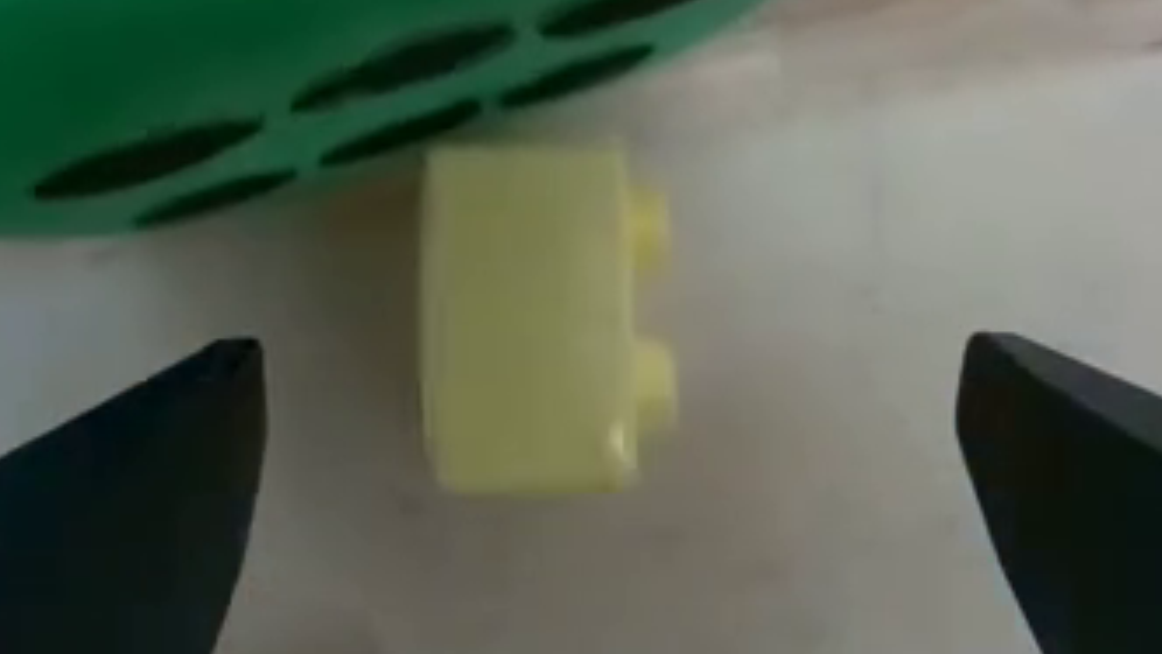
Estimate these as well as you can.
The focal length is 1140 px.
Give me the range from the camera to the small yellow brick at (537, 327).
about 10.7 centimeters
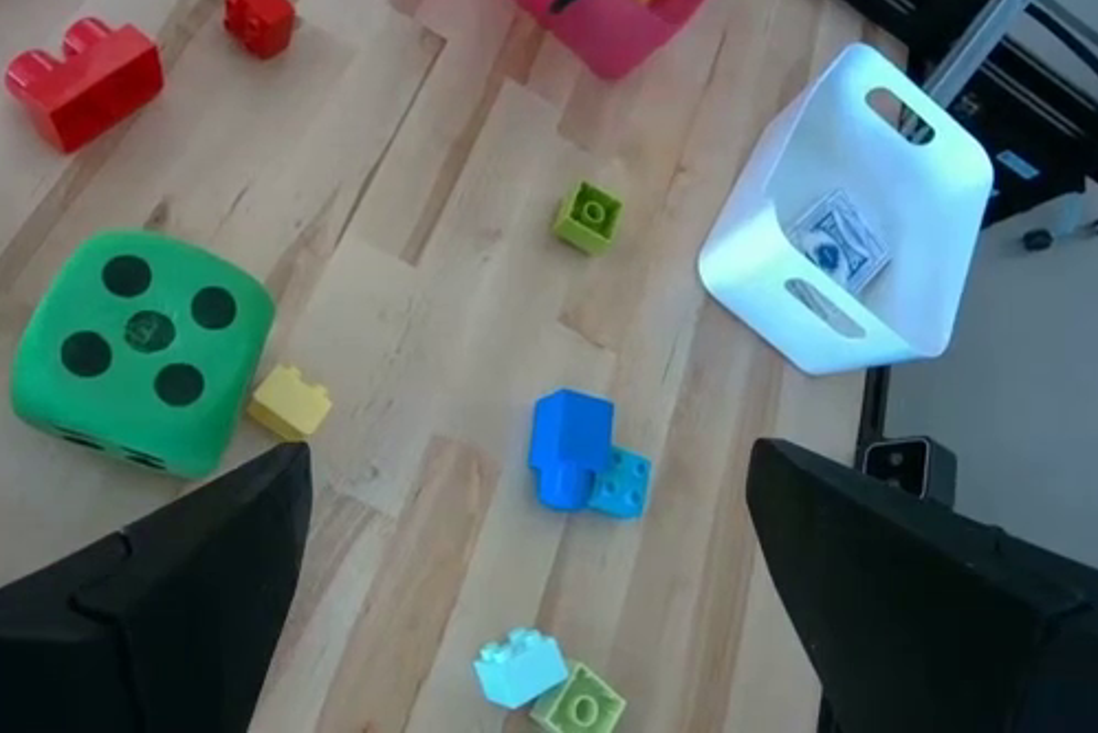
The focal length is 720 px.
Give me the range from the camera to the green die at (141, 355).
about 25.9 centimeters
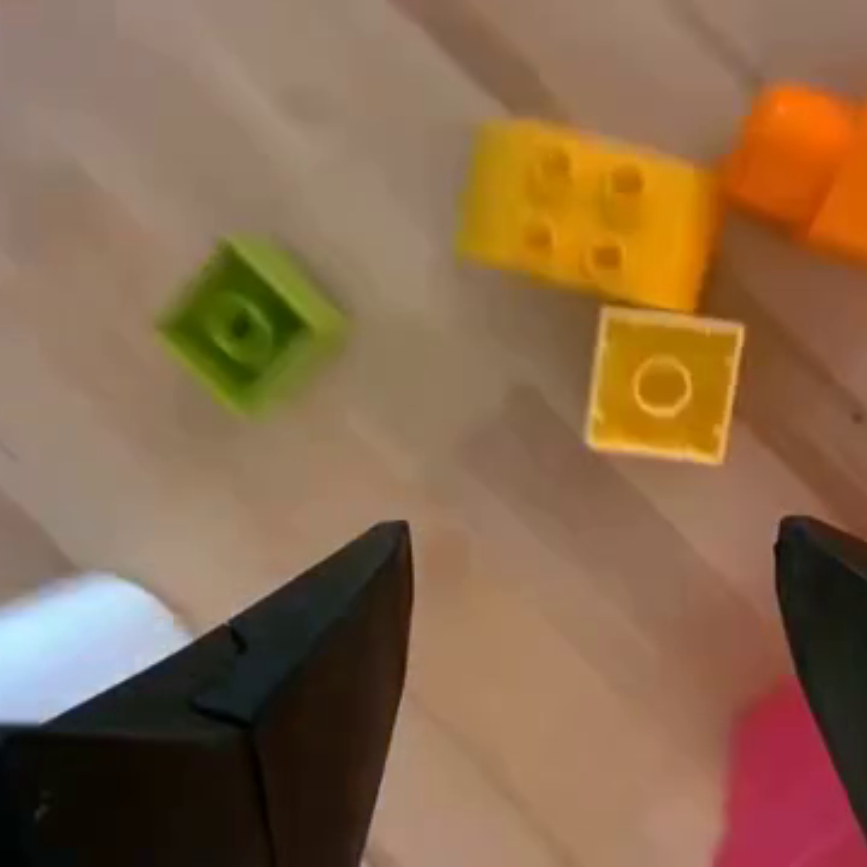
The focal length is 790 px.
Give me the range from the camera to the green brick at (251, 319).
about 19.0 centimeters
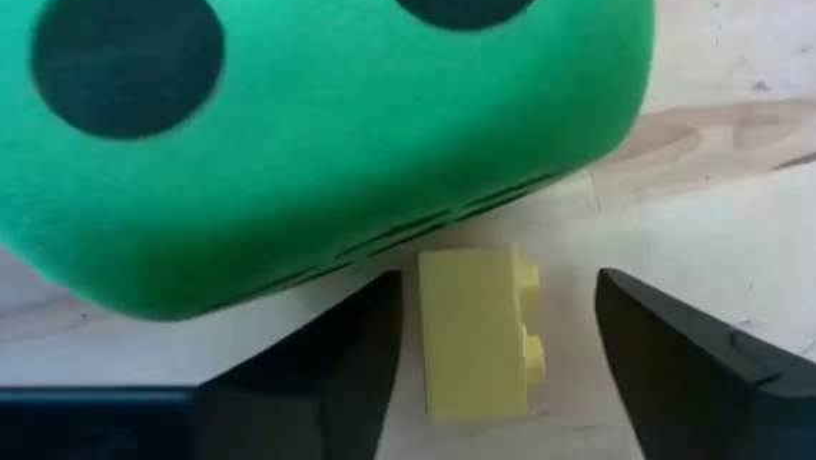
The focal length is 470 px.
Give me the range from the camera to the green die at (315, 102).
about 4.2 centimeters
